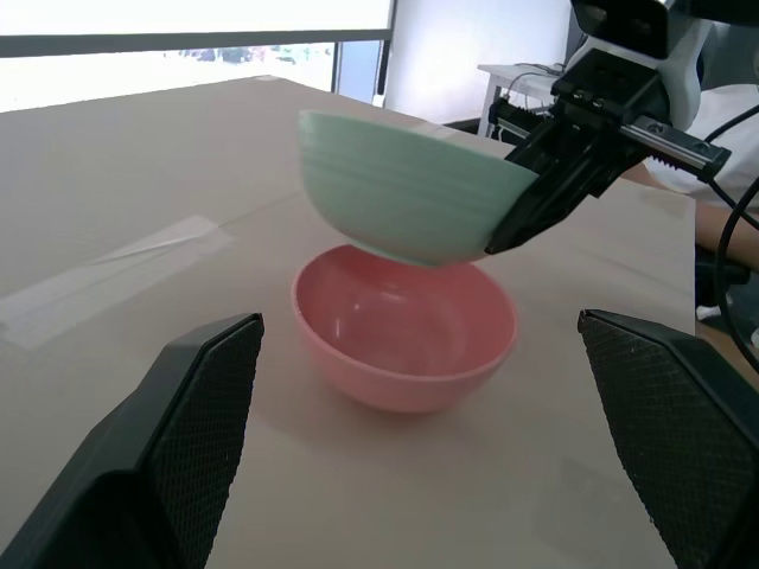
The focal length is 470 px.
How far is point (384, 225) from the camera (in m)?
0.210
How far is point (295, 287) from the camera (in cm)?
25.7
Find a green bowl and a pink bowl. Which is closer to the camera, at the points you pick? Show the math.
Green bowl: pixel (415, 198), depth ≈ 19.9 cm
Pink bowl: pixel (404, 338), depth ≈ 32.0 cm
Depths: 19.9 < 32.0
Answer: green bowl
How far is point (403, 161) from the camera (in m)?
0.192
